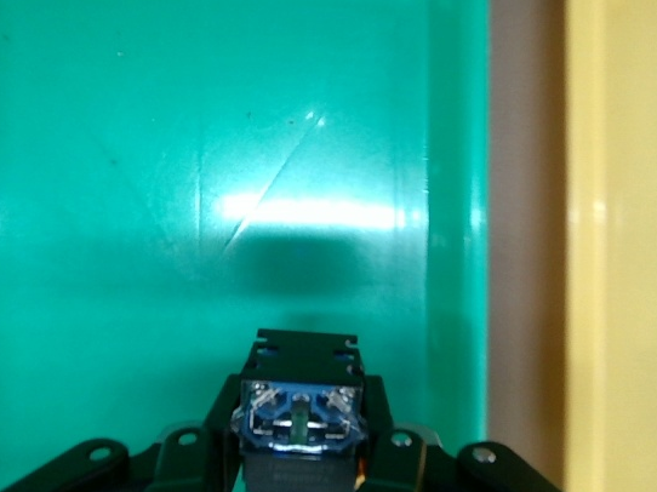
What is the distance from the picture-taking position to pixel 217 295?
21.6 centimetres

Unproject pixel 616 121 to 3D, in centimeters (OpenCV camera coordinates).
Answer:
(13.8, -6.0, 21.9)

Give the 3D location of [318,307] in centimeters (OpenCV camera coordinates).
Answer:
(-0.5, 2.8, 21.7)

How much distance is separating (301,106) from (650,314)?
195 mm

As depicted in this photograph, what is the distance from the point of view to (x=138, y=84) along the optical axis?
0.705 ft

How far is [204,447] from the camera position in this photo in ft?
0.377

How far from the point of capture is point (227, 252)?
21.6 centimetres

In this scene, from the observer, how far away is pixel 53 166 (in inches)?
8.43

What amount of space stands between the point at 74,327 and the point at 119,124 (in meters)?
0.095

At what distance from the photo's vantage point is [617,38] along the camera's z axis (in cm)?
21.8

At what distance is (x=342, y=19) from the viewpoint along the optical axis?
0.711ft

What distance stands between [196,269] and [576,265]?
0.166 metres

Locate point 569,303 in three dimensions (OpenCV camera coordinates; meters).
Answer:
(0.102, 0.024, 0.196)

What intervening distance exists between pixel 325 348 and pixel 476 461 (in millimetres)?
56

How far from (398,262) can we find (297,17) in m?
0.124

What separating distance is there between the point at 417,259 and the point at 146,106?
0.144 metres

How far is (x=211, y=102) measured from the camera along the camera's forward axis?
8.49 inches

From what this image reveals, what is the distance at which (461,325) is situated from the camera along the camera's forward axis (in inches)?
8.00
